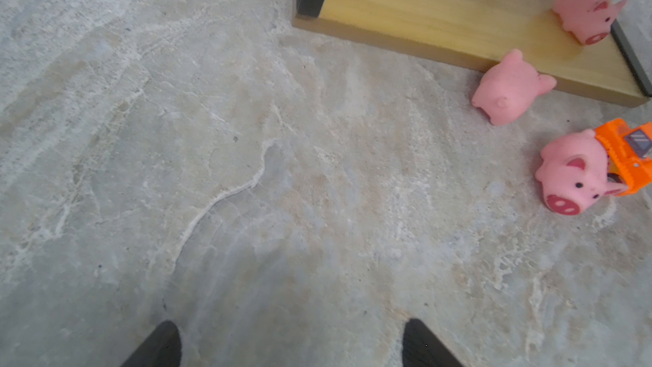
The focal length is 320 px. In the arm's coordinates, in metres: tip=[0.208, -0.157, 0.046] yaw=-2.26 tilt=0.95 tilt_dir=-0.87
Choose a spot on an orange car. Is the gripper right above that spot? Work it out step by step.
Orange car: pixel (630, 154)
Going straight down, the gripper lands at: (265, 335)
Error right in the image ≈ 0.223 m
Error up in the image ≈ 0.091 m
Image right, in the arm's axes = (cos(yaw), sin(yaw)) = (cos(-2.26), sin(-2.26)) = (-0.636, -0.772)
Image up, in the arm's axes = (-sin(yaw), cos(yaw)) = (0.772, -0.636)
Move = error right × image right + error up × image up = 0.223 × (-0.636, -0.772) + 0.091 × (0.772, -0.636) = (-0.072, -0.230) m
New position = tip + move = (0.208, -0.157) + (-0.072, -0.230) = (0.136, -0.387) m
Length of the move = √((-0.072)² + (-0.230)²) = 0.241 m
Lined up (within 0.02 m)? 0.241 ≥ 0.02, so no
